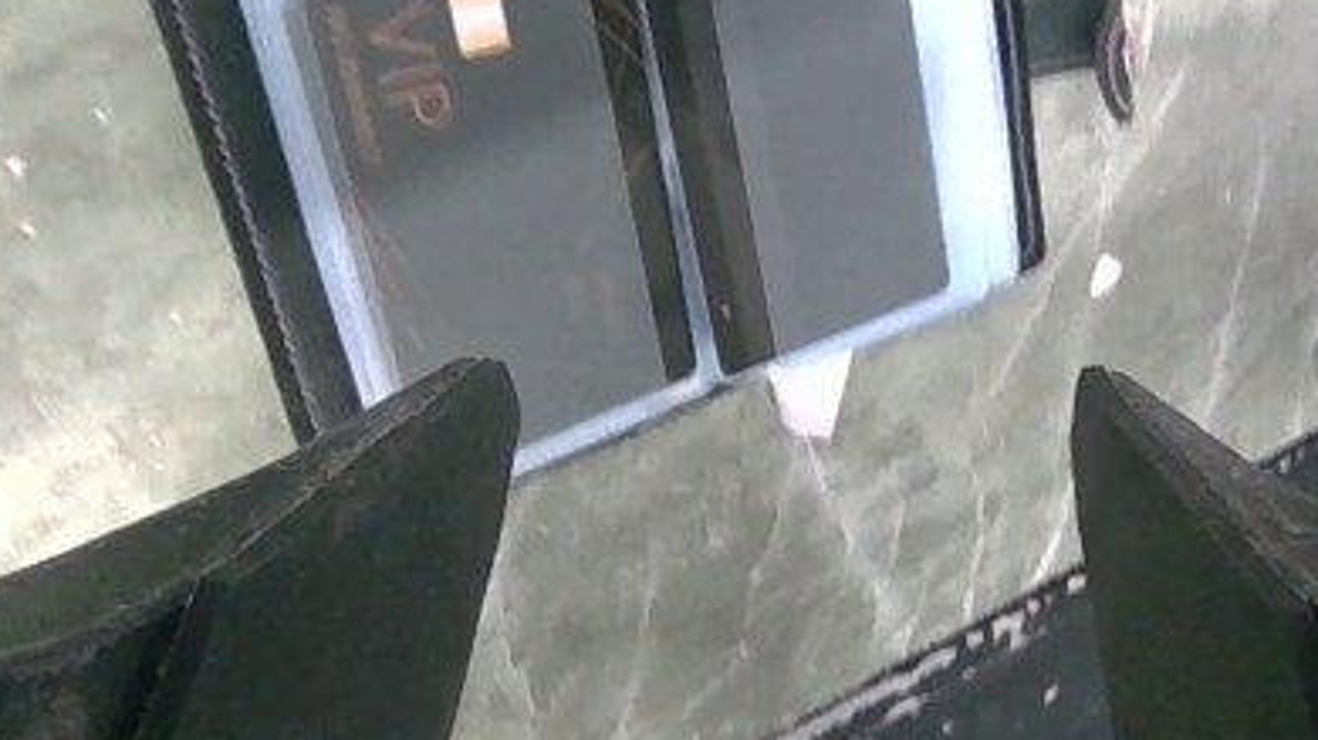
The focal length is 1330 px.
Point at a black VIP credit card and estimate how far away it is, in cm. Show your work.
Position in the image: (481, 76)
Edge pixels: (353, 221), (659, 165)
Span in pixels = sqrt((659 - 353)**2 + (221 - 165)**2) = 311 px
True span ~ 5.2 cm
Depth = focal length * true span / span in pixels = 1330 * 5.2 / 311 = 22.2 cm
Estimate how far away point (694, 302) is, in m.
0.245
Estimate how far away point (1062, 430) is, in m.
0.319
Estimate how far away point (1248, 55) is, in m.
0.325
